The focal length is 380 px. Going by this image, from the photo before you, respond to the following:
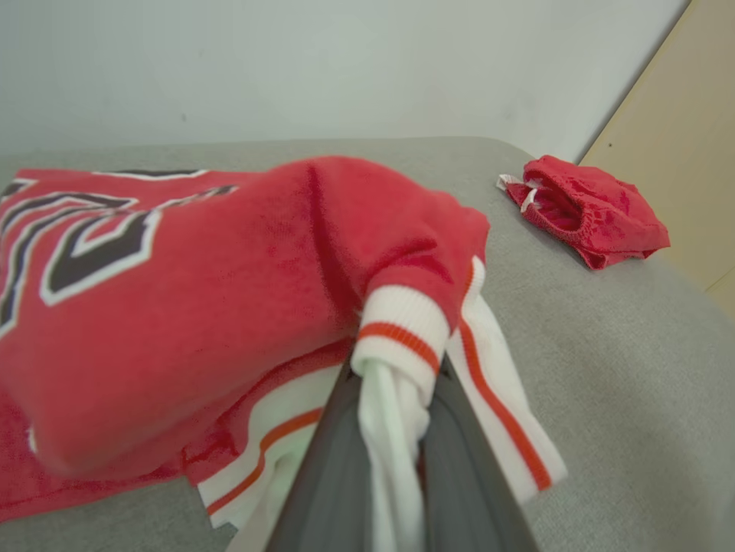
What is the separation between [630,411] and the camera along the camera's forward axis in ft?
0.780

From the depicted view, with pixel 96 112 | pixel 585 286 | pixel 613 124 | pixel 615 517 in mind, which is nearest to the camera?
pixel 615 517

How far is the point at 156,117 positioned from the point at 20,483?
0.458 metres

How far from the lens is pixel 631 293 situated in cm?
33.3

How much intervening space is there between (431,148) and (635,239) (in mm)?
236

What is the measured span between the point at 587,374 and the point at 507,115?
74.6 centimetres

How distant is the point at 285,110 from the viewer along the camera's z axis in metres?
0.561

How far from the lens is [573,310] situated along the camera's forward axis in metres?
0.288

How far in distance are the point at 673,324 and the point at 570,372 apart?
6.29 inches

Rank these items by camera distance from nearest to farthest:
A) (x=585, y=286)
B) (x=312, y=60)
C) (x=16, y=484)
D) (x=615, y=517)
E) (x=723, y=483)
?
(x=16, y=484) < (x=615, y=517) < (x=723, y=483) < (x=585, y=286) < (x=312, y=60)

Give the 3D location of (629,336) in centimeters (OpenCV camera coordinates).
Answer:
(20.9, 4.9, 28.9)

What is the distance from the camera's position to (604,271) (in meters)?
0.345

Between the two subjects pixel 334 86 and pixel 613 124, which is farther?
pixel 613 124

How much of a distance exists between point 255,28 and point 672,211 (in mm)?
1140

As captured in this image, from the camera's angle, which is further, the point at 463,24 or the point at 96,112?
the point at 463,24

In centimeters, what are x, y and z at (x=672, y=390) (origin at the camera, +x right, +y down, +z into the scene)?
(22.4, 8.5, 26.2)

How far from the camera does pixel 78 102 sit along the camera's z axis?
0.417 m

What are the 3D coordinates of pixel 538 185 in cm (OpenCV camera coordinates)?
(17.2, -9.1, 36.8)

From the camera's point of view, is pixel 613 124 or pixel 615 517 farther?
pixel 613 124

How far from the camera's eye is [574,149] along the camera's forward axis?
1075mm

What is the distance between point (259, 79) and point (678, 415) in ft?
1.895

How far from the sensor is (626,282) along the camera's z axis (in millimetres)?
341

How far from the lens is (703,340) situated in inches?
12.46
